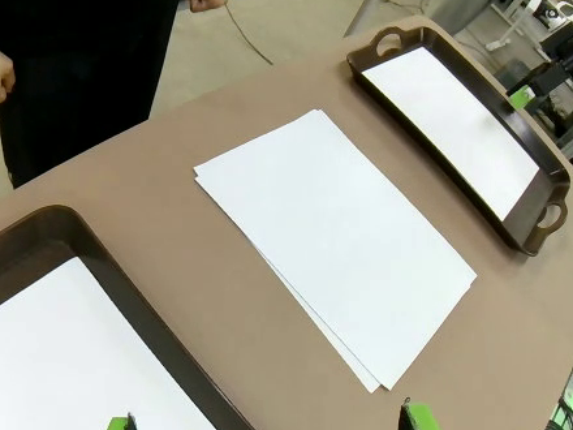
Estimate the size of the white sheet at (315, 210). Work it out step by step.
Real size: about 29.9 cm
Edges: (249, 142), (433, 332)
Size in the image = sqrt((433 - 249)^2 + (332 - 142)^2) = 264 px
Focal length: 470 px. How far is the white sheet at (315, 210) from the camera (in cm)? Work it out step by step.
Distance from the camera = focal length * real size / size in the image = 470 * 29.9 / 264 = 53.2 cm
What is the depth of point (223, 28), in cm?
195.8
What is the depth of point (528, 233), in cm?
60.8
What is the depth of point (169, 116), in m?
0.508
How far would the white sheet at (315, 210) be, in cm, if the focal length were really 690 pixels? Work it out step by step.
Distance from the camera = focal length * real size / size in the image = 690 * 29.9 / 264 = 78.1 cm
